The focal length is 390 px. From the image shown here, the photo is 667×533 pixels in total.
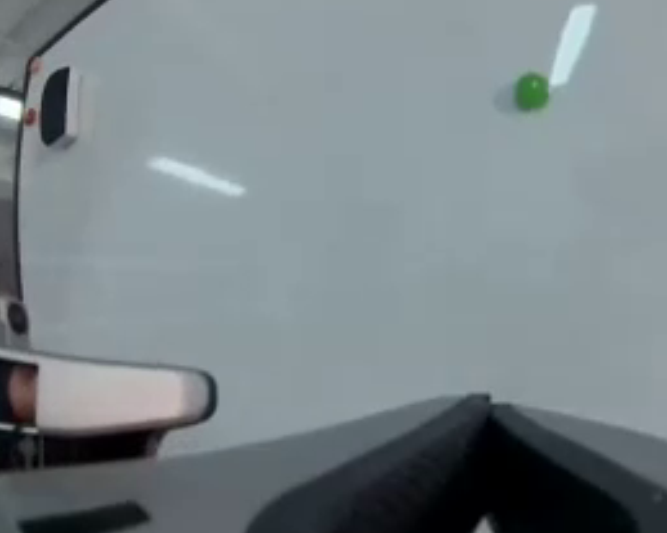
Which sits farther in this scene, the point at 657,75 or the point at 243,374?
the point at 243,374

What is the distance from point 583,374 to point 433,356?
122 millimetres

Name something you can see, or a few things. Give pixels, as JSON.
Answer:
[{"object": "black eraser", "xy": [52, 104]}]

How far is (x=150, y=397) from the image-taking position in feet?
0.606

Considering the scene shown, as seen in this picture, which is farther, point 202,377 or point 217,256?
point 217,256

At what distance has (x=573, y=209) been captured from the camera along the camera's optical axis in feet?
0.855

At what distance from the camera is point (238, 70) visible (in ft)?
1.330

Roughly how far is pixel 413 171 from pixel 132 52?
439 mm

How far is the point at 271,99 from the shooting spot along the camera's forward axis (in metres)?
0.384

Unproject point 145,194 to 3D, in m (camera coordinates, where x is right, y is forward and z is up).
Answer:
(-0.220, 0.463, 0.076)

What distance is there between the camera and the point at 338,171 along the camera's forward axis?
1.147 ft

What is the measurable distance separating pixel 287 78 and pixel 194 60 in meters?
0.143

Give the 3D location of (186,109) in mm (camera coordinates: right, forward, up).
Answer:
(-174, 437, 168)

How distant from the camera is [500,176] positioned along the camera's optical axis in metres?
0.285

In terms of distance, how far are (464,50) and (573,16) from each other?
0.106m

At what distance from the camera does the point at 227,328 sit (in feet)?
1.340

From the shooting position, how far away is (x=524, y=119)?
0.902 feet

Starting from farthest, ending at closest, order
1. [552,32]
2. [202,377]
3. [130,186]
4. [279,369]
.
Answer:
[130,186] > [279,369] > [552,32] > [202,377]
